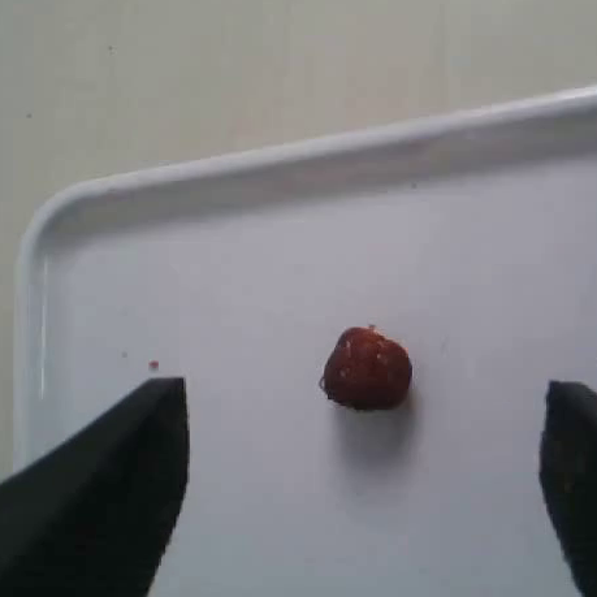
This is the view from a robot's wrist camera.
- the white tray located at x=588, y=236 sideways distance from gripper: right: 6.6 cm
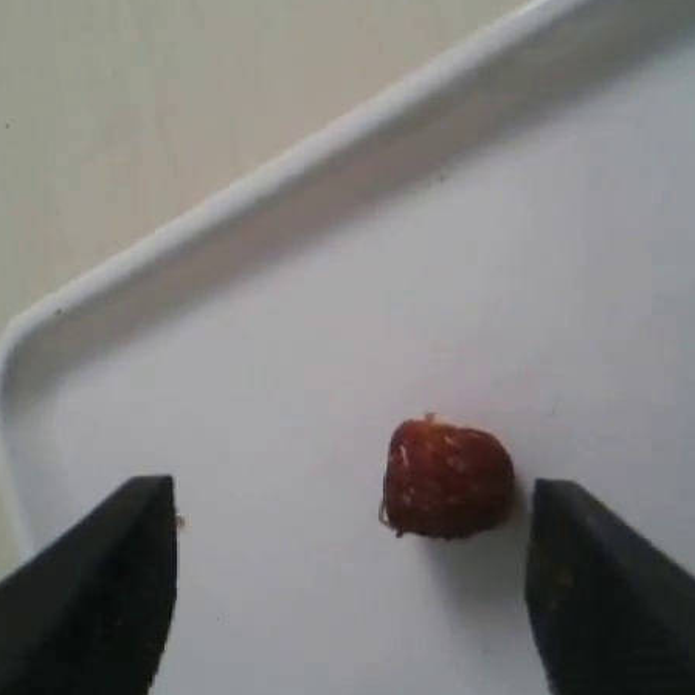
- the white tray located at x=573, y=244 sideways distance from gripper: right: 4.2 cm
